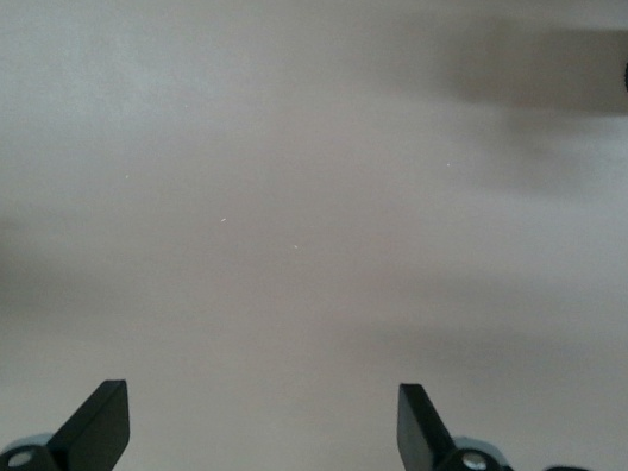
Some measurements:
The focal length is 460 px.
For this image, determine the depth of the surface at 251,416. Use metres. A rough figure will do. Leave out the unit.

0.62

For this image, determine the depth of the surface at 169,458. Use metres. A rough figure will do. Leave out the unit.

0.63

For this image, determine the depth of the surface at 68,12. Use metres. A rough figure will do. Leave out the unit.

0.52

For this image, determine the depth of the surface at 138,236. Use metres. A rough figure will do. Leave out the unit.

0.57

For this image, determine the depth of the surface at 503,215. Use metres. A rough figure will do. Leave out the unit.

0.57

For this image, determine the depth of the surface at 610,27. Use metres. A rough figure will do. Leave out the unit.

0.53

